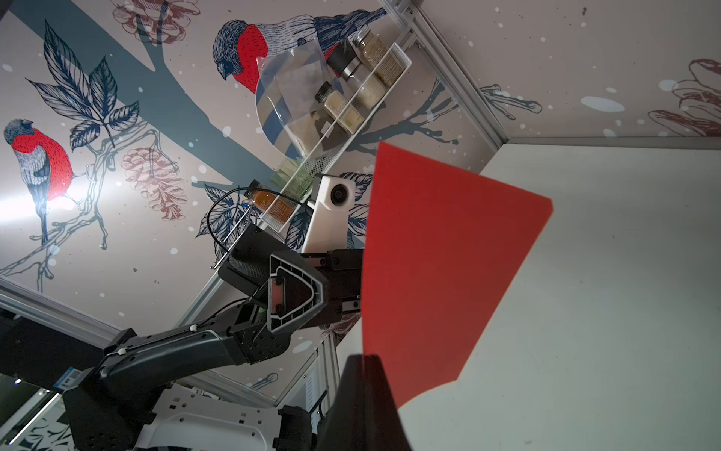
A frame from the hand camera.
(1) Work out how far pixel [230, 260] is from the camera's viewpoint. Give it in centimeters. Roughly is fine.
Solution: Approximately 29 cm.
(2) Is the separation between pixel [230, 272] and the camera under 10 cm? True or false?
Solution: False.
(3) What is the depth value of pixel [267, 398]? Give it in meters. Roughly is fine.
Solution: Approximately 0.81 m.
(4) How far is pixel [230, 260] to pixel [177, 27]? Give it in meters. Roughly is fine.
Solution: Approximately 0.54 m.
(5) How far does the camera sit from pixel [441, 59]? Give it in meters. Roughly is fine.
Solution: Approximately 0.62 m.
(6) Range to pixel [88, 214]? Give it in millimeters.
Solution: Approximately 577 mm.
